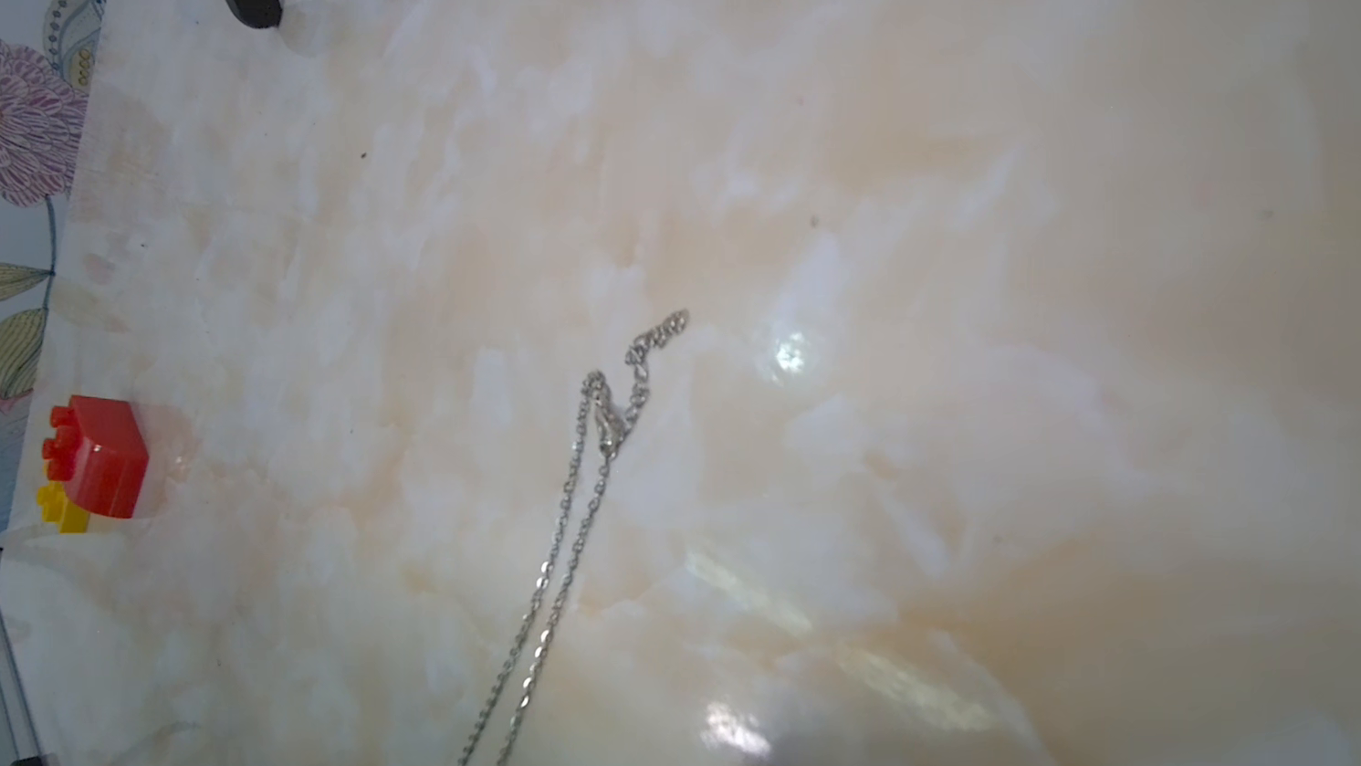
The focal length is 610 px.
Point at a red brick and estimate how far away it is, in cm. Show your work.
Location: (101, 464)
Endpoints: (83, 511), (107, 399)
Apparent size = √((107 − 83)² + (511 − 399)²) = 115 px
Real size ≈ 4.9 cm
Distance = focal length × real size ÷ apparent size = 610 × 4.9 ÷ 115 = 26.0 cm
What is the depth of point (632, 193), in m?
0.124
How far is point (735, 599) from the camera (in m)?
0.105
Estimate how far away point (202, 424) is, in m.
0.243
